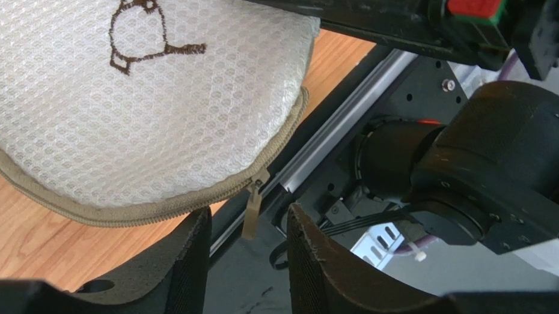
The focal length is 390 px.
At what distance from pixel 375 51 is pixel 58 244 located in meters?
0.271

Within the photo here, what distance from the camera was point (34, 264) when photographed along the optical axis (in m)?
0.226

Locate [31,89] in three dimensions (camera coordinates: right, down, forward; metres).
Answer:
(-0.094, -0.026, 0.141)

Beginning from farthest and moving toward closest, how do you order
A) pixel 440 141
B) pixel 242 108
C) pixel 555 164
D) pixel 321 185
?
pixel 321 185, pixel 440 141, pixel 555 164, pixel 242 108

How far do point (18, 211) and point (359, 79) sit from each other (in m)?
0.257

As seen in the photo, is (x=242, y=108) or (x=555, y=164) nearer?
(x=242, y=108)

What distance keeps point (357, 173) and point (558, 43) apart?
212 mm

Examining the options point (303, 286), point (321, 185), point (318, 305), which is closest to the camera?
point (318, 305)

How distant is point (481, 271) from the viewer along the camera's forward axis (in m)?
0.417

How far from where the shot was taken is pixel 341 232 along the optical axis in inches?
12.12

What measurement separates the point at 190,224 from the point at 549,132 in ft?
0.581

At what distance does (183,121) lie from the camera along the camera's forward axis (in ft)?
0.447

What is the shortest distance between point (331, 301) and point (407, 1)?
0.061 m

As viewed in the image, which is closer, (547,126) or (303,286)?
(303,286)

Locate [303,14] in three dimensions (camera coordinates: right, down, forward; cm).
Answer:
(0.7, -4.3, 11.9)

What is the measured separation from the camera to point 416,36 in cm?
9.9

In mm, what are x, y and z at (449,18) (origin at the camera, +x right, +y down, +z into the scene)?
(32, -27, 77)

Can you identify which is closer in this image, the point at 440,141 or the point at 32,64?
the point at 32,64

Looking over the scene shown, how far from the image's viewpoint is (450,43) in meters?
0.101

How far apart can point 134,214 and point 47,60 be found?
67 millimetres

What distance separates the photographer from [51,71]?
141 millimetres

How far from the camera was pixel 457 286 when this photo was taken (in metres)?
0.405

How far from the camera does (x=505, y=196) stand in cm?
18.7
